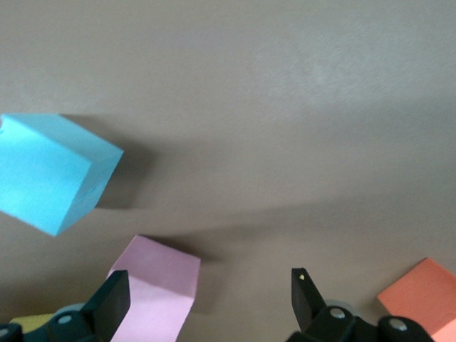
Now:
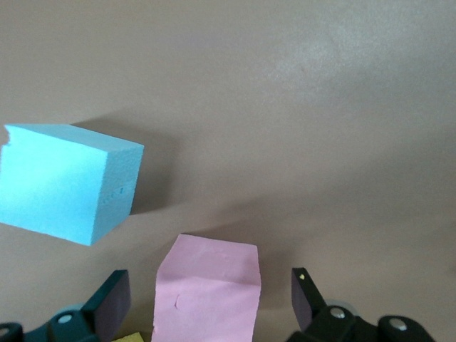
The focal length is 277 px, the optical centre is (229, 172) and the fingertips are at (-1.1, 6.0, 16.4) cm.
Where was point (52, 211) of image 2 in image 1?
[27, 198]
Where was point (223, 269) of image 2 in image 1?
[166, 277]
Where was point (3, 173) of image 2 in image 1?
out of view
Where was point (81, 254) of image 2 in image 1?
[44, 240]
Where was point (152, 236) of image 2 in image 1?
[111, 231]
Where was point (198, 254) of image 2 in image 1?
[148, 258]
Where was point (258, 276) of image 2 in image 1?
[194, 288]
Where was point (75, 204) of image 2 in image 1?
[51, 197]
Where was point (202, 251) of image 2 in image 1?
[152, 257]
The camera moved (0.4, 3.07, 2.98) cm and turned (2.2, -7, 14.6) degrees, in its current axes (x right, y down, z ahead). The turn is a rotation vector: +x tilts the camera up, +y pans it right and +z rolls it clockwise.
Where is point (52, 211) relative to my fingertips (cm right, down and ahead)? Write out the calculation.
Same point in image 1: (27, 198)
Lens distortion: small
Corrected for the turn = (27, 198) rotated by (-2.2, 7, -14.6) degrees = (86, 249)
Parallax in y = 249 - 211 = 38 px
Pixels from centre = 249 - 172 = 77 px
Depth = (focal length * move down - pixels from centre * move ahead) / parallax = (277 * 3.07 - 77 * 2.98) / 38 = (850.39 - 229.46) / 38 = 620.93 / 38 = 16.3 cm
Right of the camera: about -10.6 cm
Down from the camera: about 2.3 cm
Offset = (right, down, depth) - fingertips = (-10.6, 2.3, 16.3) - (-1.1, 6.0, 16.4) = (-9.5, -3.7, -0.1) cm
Between the fingers? no
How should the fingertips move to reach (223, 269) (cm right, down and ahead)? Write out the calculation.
Same point in image 1: (166, 277)
Lens distortion: small
Corrected for the turn = (166, 277) rotated by (-2.2, 7, -14.6) degrees = (229, 296)
Parallax in y = 296 - 269 = 27 px
Pixels from centre = 296 - 172 = 124 px
Depth = (focal length * move down - pixels from centre * move ahead) / parallax = (277 * 3.07 - 124 * 2.98) / 27 = (850.39 - 369.52) / 27 = 480.87 / 27 = 17.8 cm
Right of the camera = (x - centre x) * depth / focal length = (223 - 229) * 17.8 / 277 = -0.4 cm
Down from the camera = (y - centre y) * depth / focal length = (269 - 172) * 17.8 / 277 = 6.2 cm
Offset = (right, down, depth) - fingertips = (-0.4, 6.2, 17.8) - (-1.1, 6.0, 16.4) = (0.7, 0.2, 1.4) cm
Between the fingers? maybe
